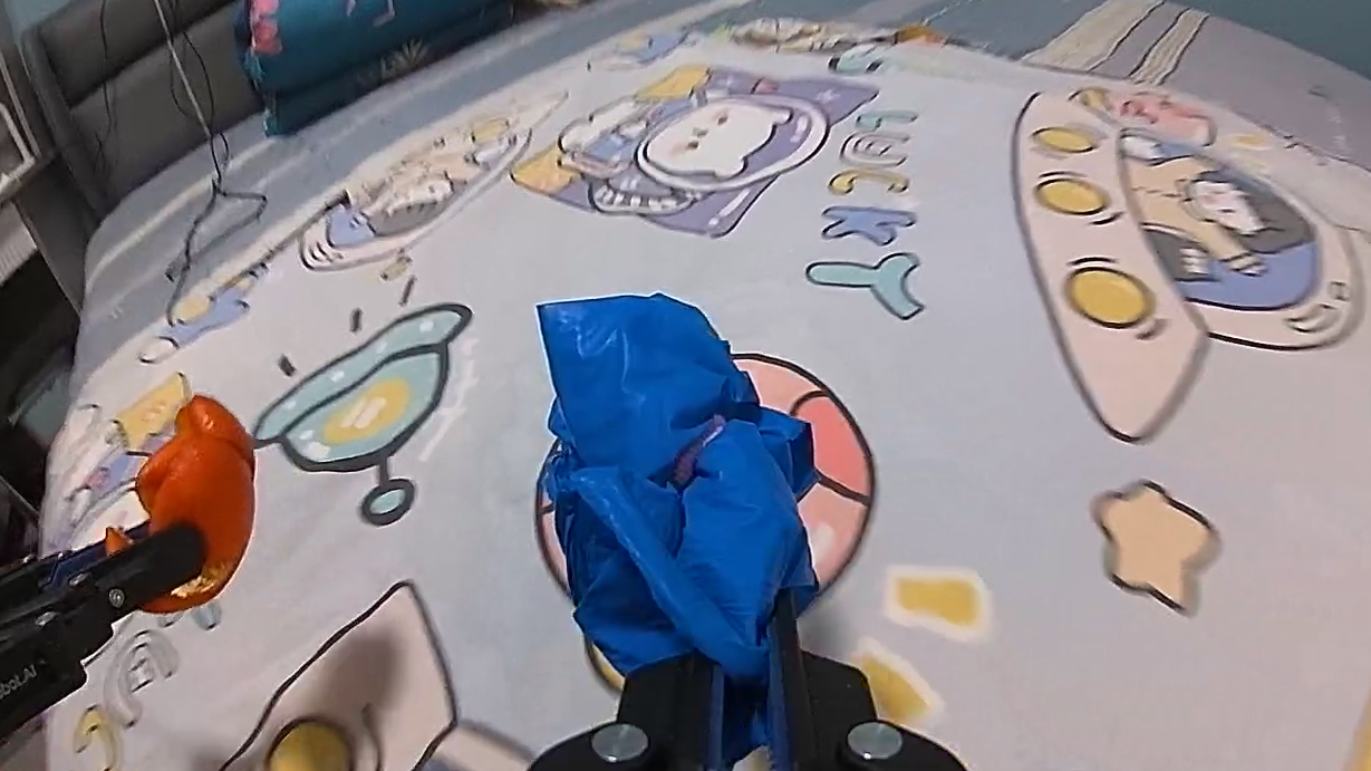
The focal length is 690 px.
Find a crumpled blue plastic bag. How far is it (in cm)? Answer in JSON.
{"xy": [672, 488], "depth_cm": 11.7}
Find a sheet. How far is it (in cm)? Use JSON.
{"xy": [1080, 400], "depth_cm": 27.2}
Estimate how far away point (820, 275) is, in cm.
37.1
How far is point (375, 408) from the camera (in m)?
0.359
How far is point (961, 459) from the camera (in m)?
0.269
